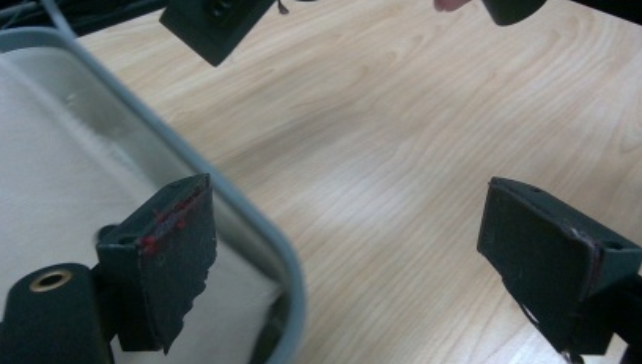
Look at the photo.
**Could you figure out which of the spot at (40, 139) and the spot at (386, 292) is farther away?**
spot at (40, 139)

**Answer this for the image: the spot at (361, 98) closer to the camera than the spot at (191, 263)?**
no

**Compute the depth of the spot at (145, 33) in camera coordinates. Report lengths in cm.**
38.3

